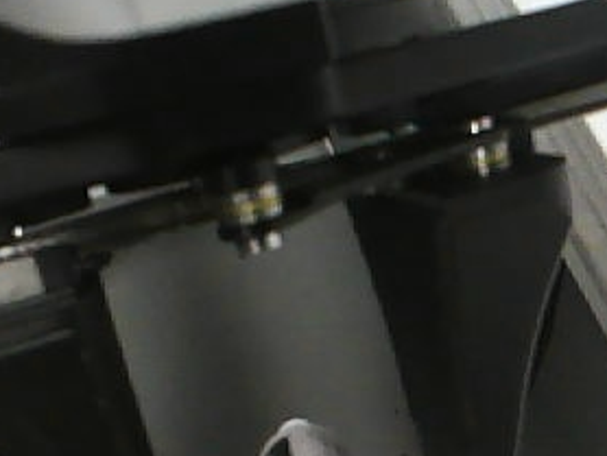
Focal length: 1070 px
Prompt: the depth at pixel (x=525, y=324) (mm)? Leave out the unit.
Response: 171

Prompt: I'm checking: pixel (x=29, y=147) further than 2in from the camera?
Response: Yes.

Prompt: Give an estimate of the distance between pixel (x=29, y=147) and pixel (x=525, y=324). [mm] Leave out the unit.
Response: 83

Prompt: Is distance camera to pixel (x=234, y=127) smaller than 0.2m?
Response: Yes.

